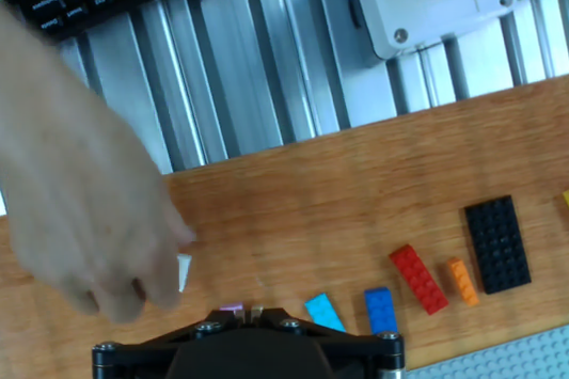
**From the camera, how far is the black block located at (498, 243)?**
332 mm.

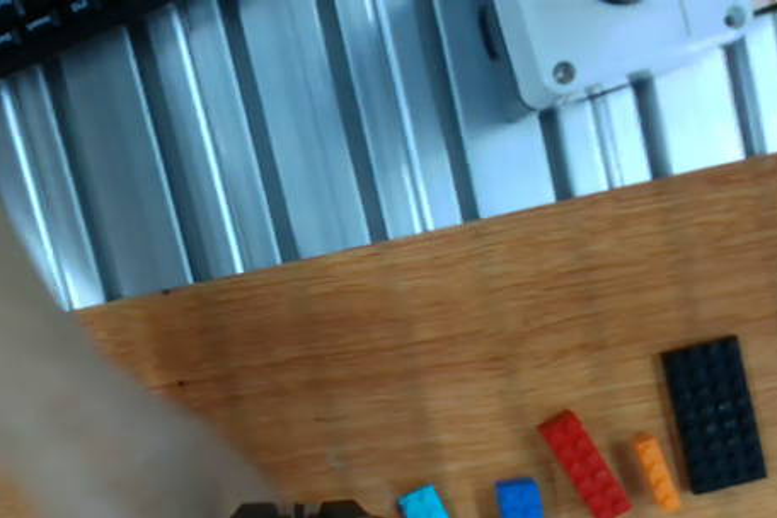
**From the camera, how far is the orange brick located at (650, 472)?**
326 mm.

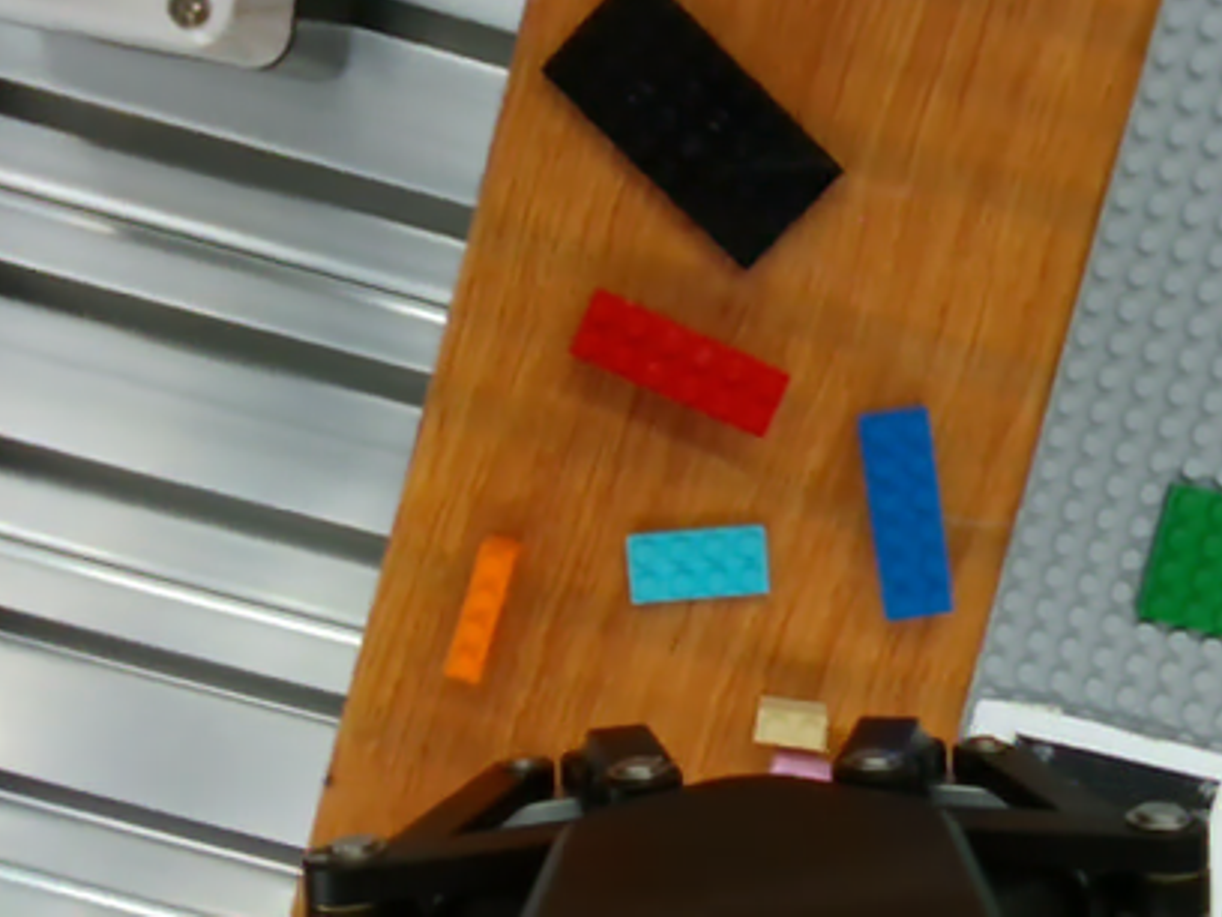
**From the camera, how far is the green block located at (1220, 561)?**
312 mm.

